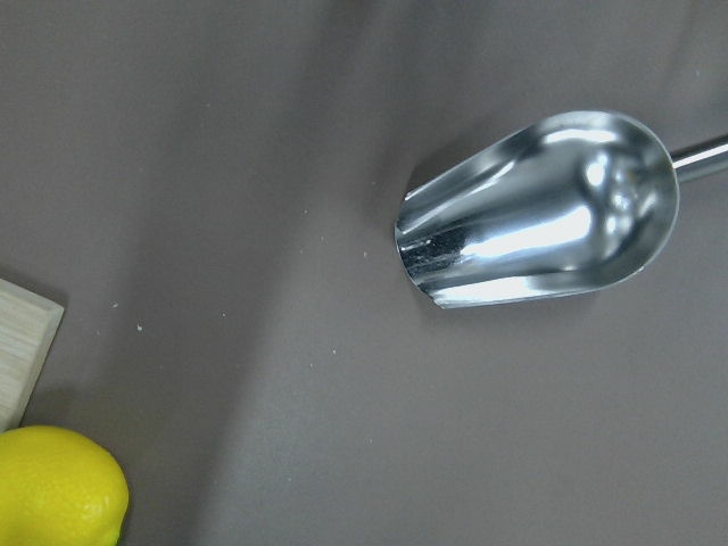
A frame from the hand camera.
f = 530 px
The estimated depth of the point at (422, 315) from the camera is 323 millimetres.
The point at (396, 256) appears at a camera distance of 319 millimetres.
The z-distance from the camera to the point at (224, 458) is 329 millimetres.
The distance between the camera and the point at (539, 72) comes out to 310 millimetres.
The estimated depth of the point at (100, 137) from the camera is 308 millimetres.
The depth of the point at (273, 109) is 309 millimetres.
The point at (114, 240) is at a depth of 314 millimetres.
